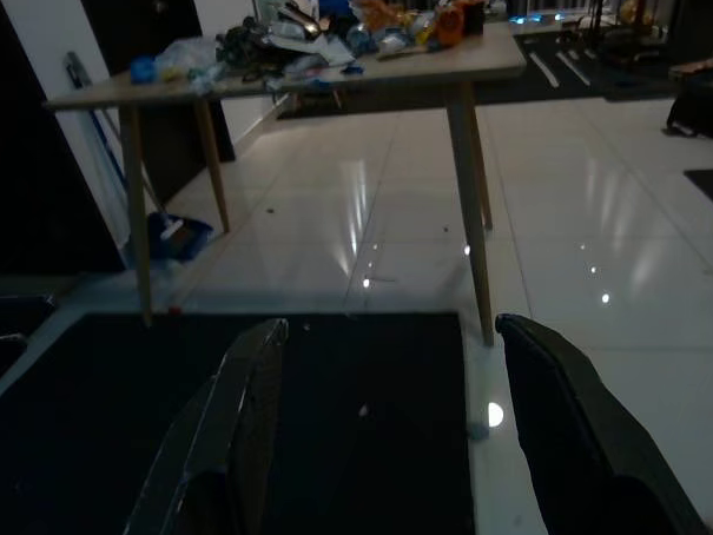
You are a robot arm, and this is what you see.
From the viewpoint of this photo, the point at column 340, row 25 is 1248mm away.
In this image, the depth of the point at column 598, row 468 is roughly 69mm.
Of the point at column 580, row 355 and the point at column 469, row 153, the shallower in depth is the point at column 580, row 355.
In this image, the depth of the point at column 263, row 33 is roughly 1135mm.
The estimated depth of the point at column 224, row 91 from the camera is 991mm.
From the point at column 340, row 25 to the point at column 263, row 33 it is 227mm.
